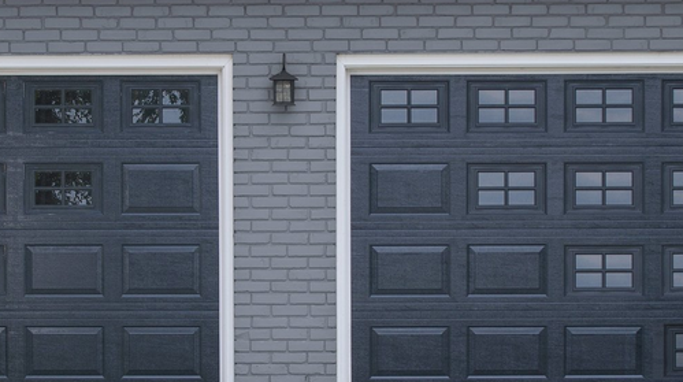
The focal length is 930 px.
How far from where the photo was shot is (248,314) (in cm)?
580

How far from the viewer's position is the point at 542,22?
5804 millimetres

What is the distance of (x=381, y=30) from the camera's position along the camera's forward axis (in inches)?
226

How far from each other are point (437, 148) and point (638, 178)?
131cm

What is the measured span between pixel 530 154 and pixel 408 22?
1.16 meters

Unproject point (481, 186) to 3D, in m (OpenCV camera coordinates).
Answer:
(0.89, -0.03, 6.02)

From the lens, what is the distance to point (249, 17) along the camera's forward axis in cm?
570

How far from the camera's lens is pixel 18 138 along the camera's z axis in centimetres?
584

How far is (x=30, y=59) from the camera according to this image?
18.6ft

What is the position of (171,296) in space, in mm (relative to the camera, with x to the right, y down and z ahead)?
(-1086, 672, 5939)

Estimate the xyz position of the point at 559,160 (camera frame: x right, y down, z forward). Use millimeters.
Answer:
(1393, -197, 6024)

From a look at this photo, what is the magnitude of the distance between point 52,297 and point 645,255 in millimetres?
3808

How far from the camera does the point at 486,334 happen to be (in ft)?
19.9

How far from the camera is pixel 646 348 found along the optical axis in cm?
611

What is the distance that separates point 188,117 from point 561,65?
2.38 m

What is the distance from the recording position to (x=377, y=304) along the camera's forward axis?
5.99 metres

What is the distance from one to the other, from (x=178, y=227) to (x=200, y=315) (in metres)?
0.58

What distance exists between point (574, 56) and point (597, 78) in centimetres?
25
